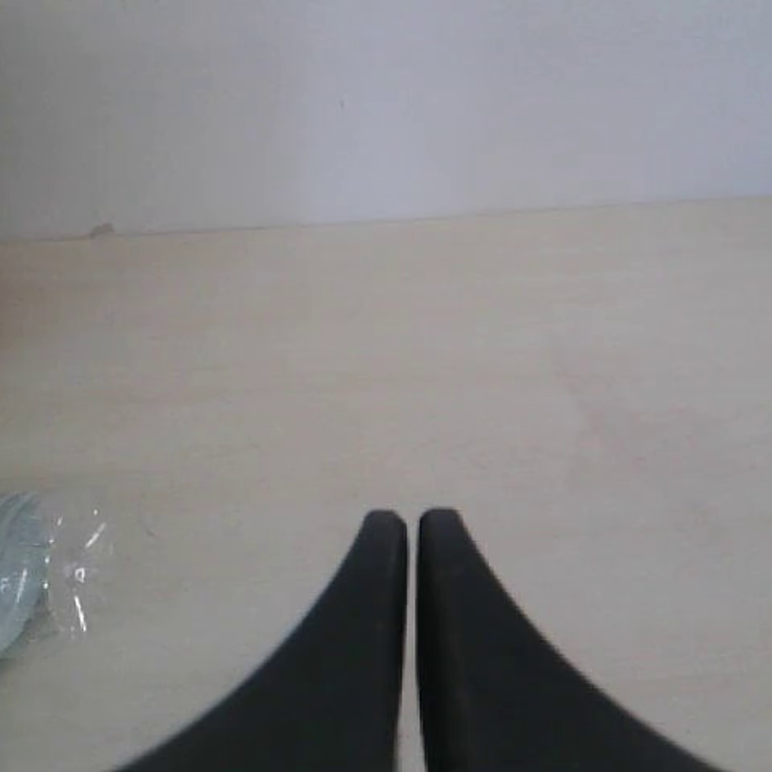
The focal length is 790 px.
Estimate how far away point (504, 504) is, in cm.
37.9
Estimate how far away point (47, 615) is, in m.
0.335
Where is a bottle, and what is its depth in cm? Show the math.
Position in the image: (23, 574)
Edge pixels: (10, 494), (10, 652)
Size in pixels = 652 - 494 = 158 px
True size ≈ 6.4 cm
Depth = focal length * true size / size in pixels = 790 * 6.4 / 158 = 32.0 cm
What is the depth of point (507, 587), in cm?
33.7
